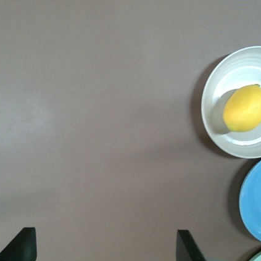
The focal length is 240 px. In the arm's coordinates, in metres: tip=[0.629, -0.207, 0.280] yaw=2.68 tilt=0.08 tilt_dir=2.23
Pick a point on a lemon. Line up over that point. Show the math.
Lemon: pixel (245, 108)
Going straight down, the gripper lands at: (105, 165)
Gap right in the picture: about 0.231 m
Gap up in the picture: about 0.098 m
Picture right, in the arm's axes = (cos(yaw), sin(yaw)) = (cos(2.68), sin(2.68)) = (-0.895, 0.445)
Picture up, in the arm's axes = (-sin(yaw), cos(yaw)) = (-0.445, -0.895)
Move = gap right * picture right + gap up * picture up = 0.231 * (-0.895, 0.445) + 0.098 * (-0.445, -0.895) = (-0.250, 0.015) m
Goal = tip + move = (0.629, -0.207) + (-0.250, 0.015) = (0.379, -0.192) m
Length of the move = sqrt((-0.250)^2 + 0.015^2) = 0.250 m
Lined up to begin with (within 0.02 m)? 0.250 >= 0.02, so no
